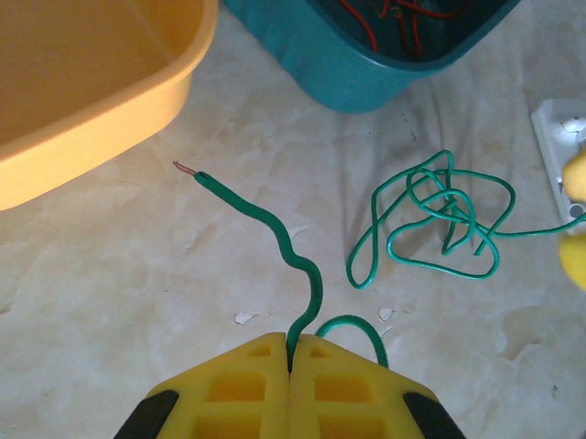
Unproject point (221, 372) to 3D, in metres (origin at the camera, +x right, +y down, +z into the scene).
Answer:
(-0.013, 0.030, 0.072)

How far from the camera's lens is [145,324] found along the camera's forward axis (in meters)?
0.171

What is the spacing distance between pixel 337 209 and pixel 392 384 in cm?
15.2

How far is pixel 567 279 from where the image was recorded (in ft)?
0.824

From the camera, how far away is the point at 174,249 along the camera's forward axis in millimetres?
183

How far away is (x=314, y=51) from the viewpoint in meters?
0.183

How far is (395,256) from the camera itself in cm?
21.4

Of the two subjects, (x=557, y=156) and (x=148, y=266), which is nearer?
(x=148, y=266)

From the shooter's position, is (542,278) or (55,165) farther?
(542,278)

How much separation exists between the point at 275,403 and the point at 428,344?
17.6 centimetres

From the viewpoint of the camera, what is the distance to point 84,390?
0.158 m

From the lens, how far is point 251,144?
20.8 cm

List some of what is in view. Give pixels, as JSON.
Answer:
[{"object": "orange bin", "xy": [82, 101]}]

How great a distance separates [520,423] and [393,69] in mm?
218

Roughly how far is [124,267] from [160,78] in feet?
0.304

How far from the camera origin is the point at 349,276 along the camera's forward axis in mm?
204

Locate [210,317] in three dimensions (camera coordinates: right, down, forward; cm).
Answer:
(-3.8, 4.8, 18.0)

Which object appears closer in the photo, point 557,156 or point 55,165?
point 55,165
